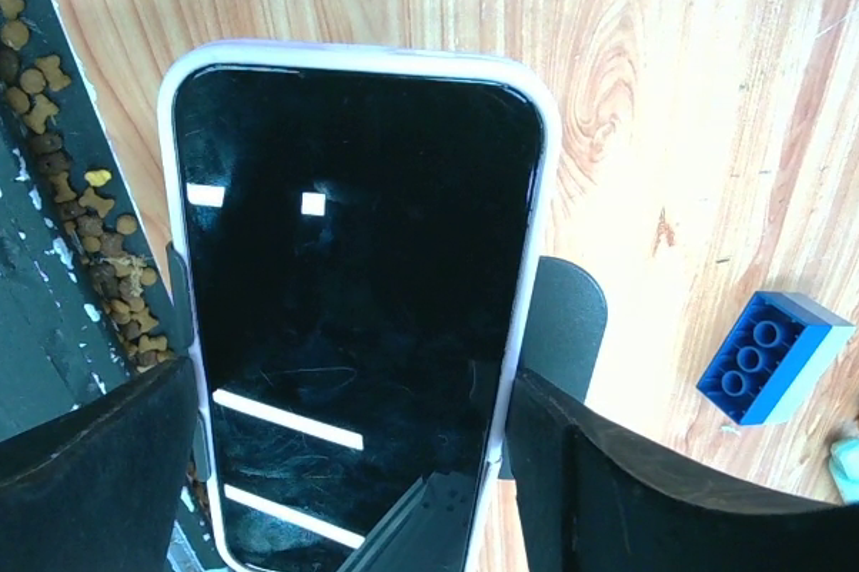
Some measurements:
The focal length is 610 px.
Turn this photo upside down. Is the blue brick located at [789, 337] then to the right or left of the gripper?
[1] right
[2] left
[2] left
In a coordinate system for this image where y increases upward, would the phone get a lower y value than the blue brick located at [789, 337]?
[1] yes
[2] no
[2] no
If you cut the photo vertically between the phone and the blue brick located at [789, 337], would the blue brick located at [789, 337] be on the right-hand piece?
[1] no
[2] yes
[2] yes
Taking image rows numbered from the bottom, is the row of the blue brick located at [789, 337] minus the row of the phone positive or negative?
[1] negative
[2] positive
[1] negative
